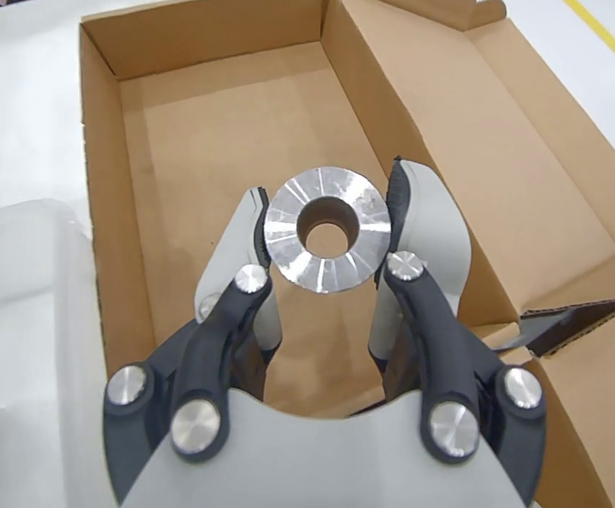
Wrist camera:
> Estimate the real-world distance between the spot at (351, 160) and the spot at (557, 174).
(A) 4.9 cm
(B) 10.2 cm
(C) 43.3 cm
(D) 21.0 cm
D
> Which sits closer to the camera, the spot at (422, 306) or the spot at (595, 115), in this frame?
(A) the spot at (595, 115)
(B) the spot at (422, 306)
B
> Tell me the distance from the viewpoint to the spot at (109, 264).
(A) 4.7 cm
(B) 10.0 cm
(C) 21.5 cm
C
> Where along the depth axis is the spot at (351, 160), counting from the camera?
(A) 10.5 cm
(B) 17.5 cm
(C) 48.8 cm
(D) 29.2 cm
D
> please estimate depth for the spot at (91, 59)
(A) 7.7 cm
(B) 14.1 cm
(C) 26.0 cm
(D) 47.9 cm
C
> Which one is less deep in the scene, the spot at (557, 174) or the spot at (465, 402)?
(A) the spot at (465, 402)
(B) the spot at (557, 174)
A
